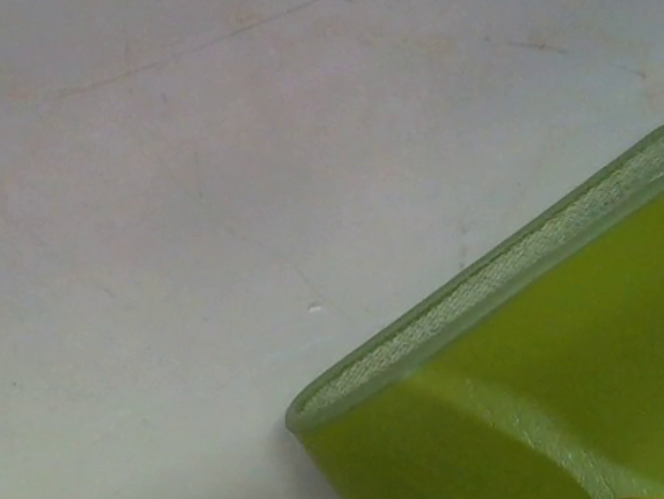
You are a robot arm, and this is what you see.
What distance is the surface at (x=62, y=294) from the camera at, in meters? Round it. 0.09m
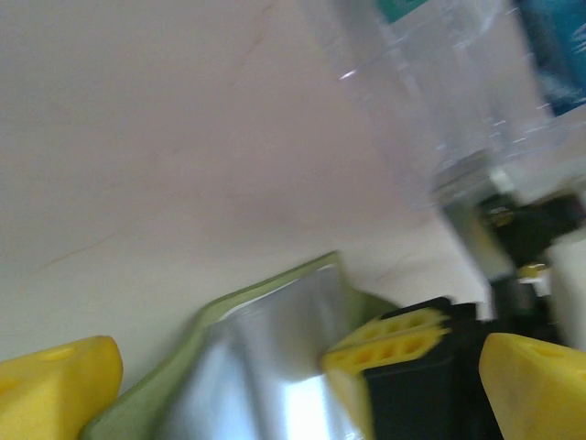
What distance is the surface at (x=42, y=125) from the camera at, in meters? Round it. 0.12m
